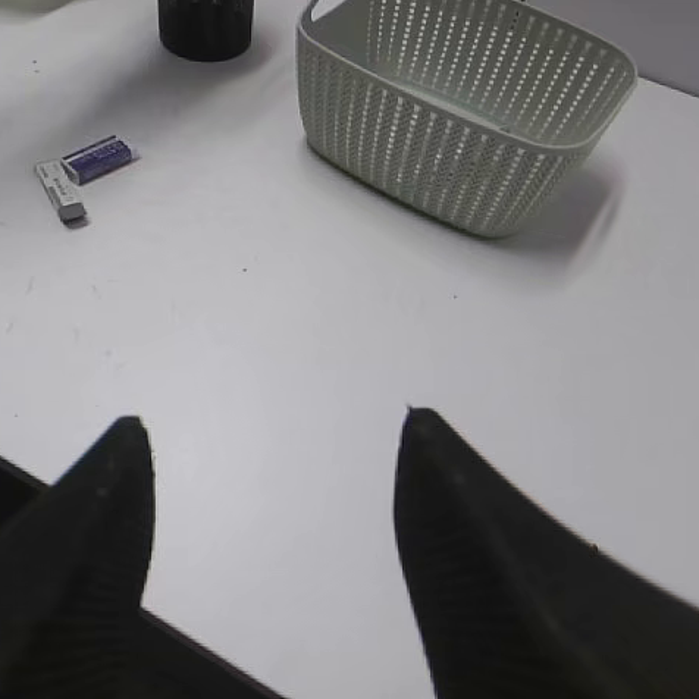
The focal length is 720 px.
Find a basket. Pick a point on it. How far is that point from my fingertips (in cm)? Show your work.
Where the fingertips would meet: at (280, 470), depth ≈ 12.1 cm
Basket: at (392, 100), depth ≈ 43.4 cm
Ahead = object depth - fingertip depth = 43.4 - 12.1 = 31.3 cm
Right of the fingertips ≈ 6.5 cm
Down from the fingertips ≈ -15.7 cm
Straight-line distance = √(ahead² + right² + down²) = √(31.3² + 6.5² + (-15.7)²) = 35.6 cm
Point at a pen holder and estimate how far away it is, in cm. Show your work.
Position in the image: (203, 27)
Edge pixels: (160, 27), (251, 27)
Apparent size = 251 - 160 = 91 px
Physical size ≈ 7.3 cm
Distance = focal length · physical size / apparent size = 720 · 7.3 / 91 = 57.8 cm
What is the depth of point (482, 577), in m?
0.082
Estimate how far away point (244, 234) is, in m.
0.467
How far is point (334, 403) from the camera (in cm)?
39.2
